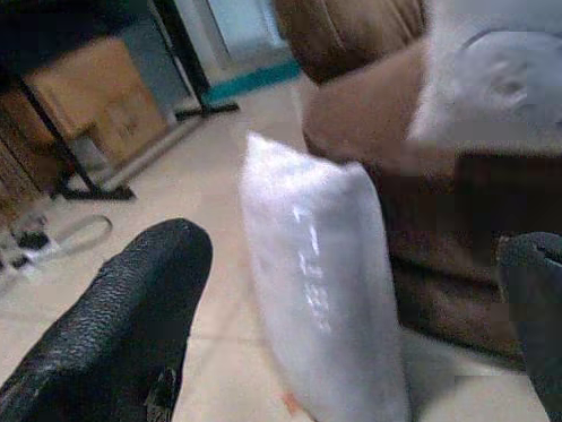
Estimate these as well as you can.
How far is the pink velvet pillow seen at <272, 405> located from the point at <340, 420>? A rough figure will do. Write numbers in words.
Not in view

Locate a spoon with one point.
Not in the image

Is the white pillow seen at <328, 293> further away from the camera than the point at <112, 270>? Yes or no?
Yes

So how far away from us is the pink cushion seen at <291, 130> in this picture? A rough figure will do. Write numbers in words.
Not in frame

